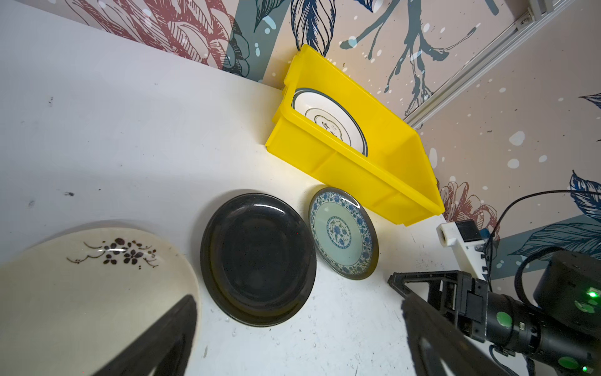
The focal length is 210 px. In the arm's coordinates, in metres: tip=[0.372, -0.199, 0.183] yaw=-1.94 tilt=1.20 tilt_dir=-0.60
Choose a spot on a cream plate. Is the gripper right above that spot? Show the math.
Cream plate: pixel (97, 276)
Spot straight below the gripper: (207, 338)
Offset right in the picture ≈ -0.104 m
Offset up in the picture ≈ 0.038 m
Picture right, in the arm's axes = (cos(yaw), sin(yaw)) = (cos(-1.94), sin(-1.94)) = (-0.361, -0.933)
Picture up, in the arm's axes = (-sin(yaw), cos(yaw)) = (0.933, -0.361)
Move = offset right × picture right + offset up × picture up = -0.104 × (-0.361, -0.933) + 0.038 × (0.933, -0.361) = (0.073, 0.083) m
Goal = tip + move = (0.372, -0.199) + (0.073, 0.083) = (0.445, -0.116) m
Distance to move = √(0.073² + 0.083²) = 0.111 m
Lined up (within 0.02 m)? 0.111 ≥ 0.02, so no
